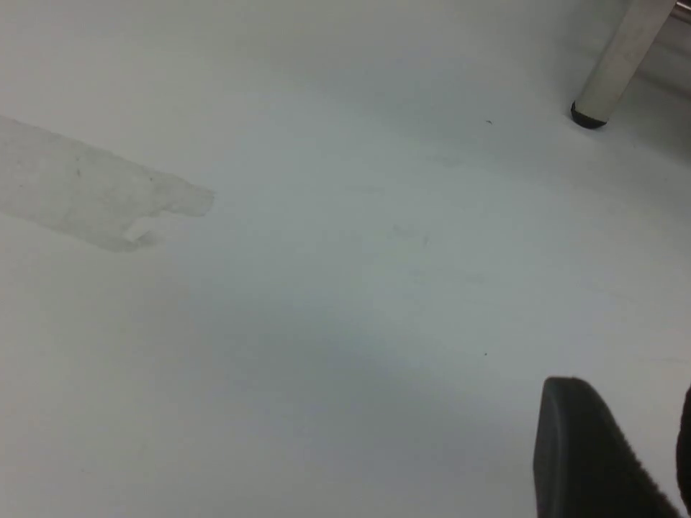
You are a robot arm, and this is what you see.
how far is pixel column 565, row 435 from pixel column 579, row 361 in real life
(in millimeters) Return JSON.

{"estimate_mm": 188}

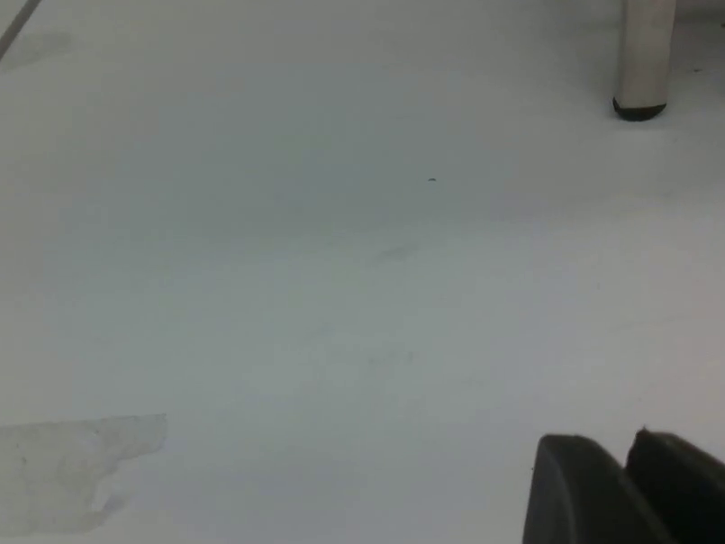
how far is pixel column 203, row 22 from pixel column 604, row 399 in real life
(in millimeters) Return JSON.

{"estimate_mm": 387}

